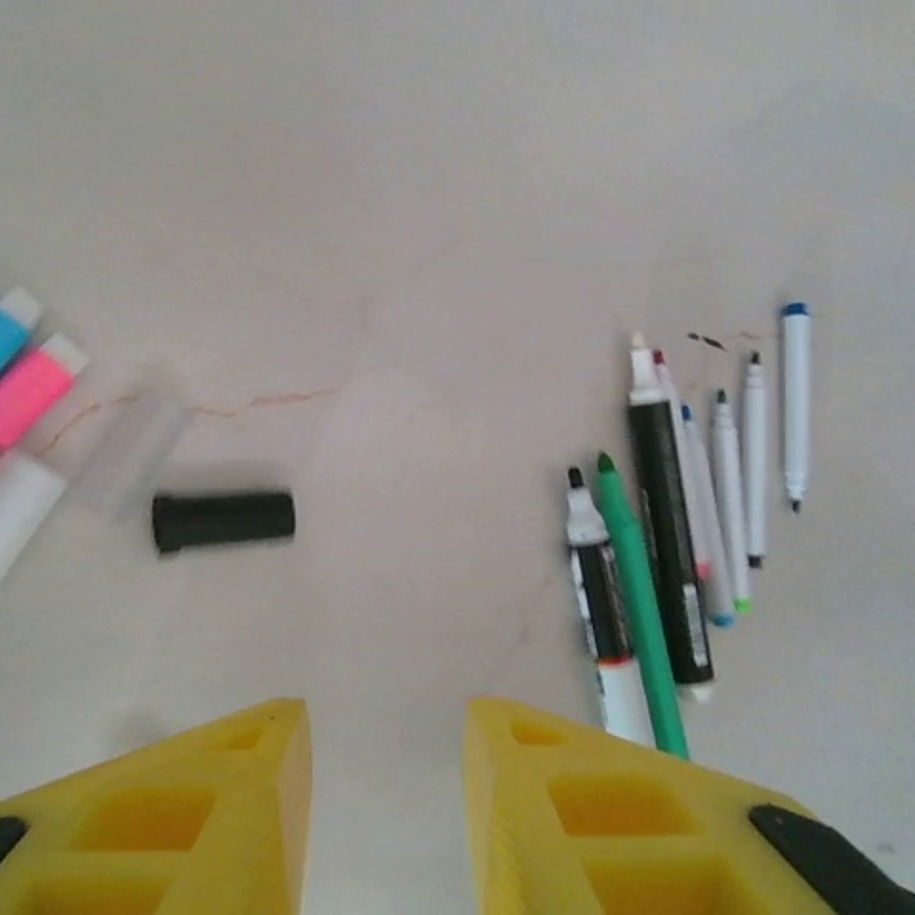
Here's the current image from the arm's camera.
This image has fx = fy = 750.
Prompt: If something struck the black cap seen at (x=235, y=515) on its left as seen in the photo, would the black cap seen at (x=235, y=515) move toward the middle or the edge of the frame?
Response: the middle

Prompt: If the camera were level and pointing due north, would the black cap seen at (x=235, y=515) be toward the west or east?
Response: west

